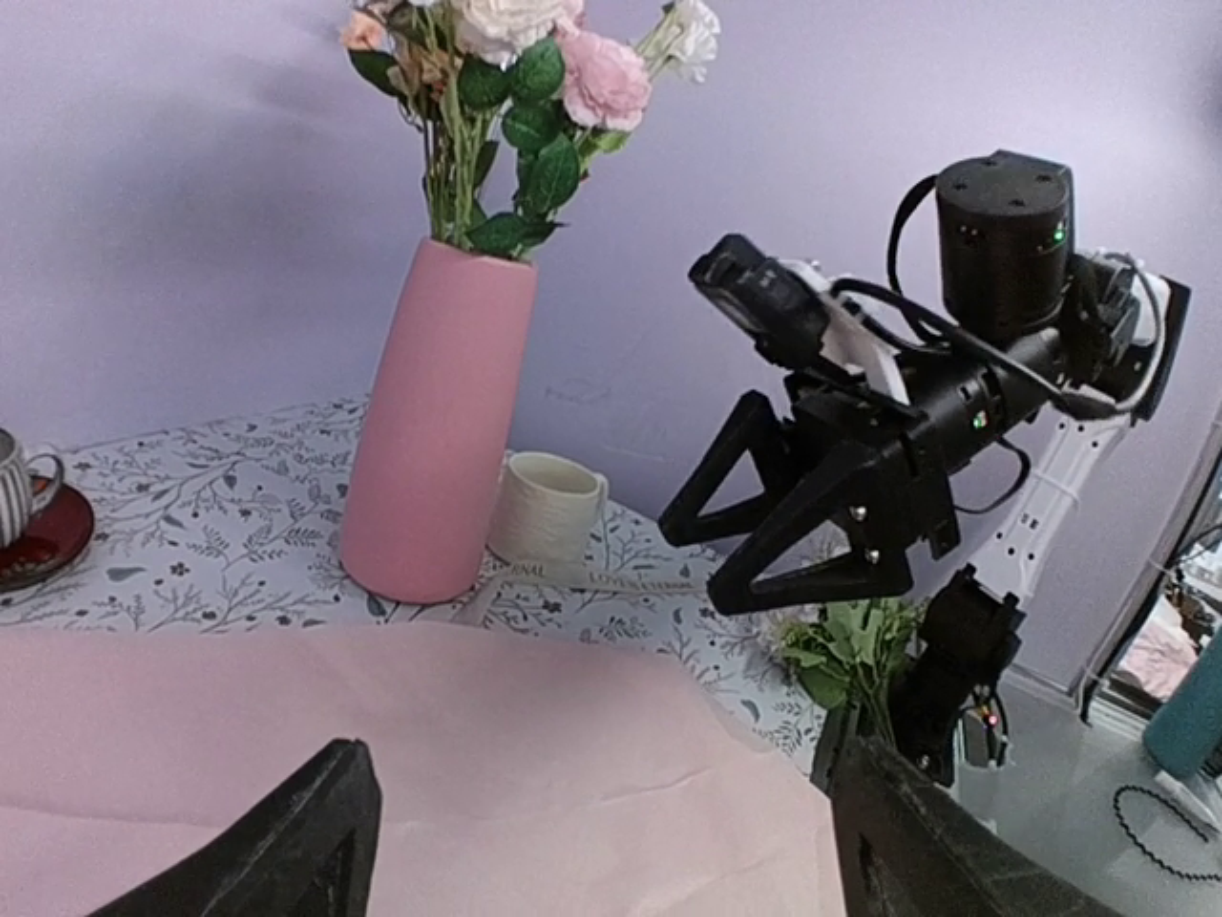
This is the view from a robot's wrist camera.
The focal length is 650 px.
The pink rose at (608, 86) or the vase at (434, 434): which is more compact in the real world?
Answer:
The pink rose.
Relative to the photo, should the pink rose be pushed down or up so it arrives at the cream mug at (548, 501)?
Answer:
Down.
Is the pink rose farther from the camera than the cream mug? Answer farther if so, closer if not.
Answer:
Closer.
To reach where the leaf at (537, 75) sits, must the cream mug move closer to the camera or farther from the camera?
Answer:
Closer.
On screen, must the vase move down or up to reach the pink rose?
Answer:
Up.
